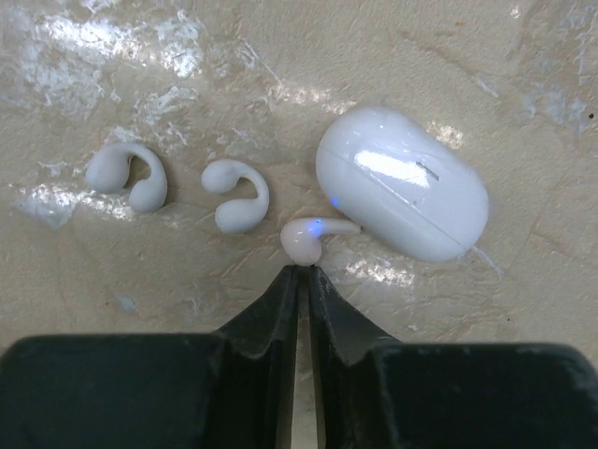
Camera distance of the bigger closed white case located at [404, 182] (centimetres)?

12.1cm.

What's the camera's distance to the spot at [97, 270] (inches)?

5.8in.

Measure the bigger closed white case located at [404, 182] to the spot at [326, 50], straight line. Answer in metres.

0.057m.

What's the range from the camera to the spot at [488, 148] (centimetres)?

14.4cm.

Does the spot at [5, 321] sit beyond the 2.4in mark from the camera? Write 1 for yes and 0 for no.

1

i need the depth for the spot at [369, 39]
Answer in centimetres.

13.3cm.

